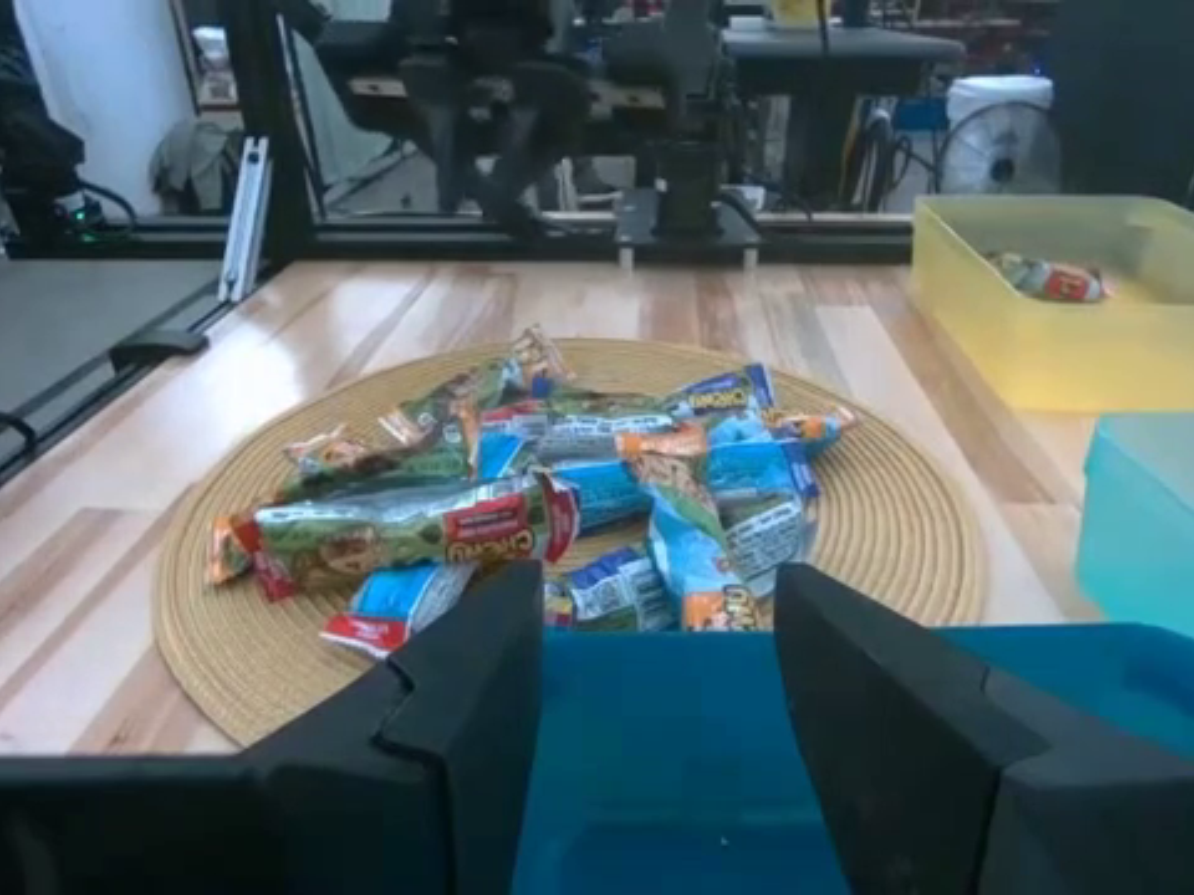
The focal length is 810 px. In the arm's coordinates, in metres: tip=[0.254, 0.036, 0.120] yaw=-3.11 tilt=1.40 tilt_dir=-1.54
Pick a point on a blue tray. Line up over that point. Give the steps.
Blue tray: at (1130, 697)
Where the gripper would land: below the image
Error right in the image ≈ 0.140 m
Error up in the image ≈ 0.070 m
Image right, in the arm's axes = (cos(yaw), sin(yaw)) = (cos(-3.11), sin(-3.11)) = (-1.000, -0.032)
Image up, in the arm's axes = (-sin(yaw), cos(yaw)) = (0.032, -1.000)
Move = error right × image right + error up × image up = 0.140 × (-1.000, -0.032) + 0.070 × (0.032, -1.000) = (-0.138, -0.074) m
Target = tip + move = (0.254, 0.036) + (-0.138, -0.074) = (0.116, -0.038) m
Distance to move = √((-0.138)² + (-0.074)²) = 0.157 m
Lined up before moving (within 0.02 m)? 0.157 ≥ 0.02, so no
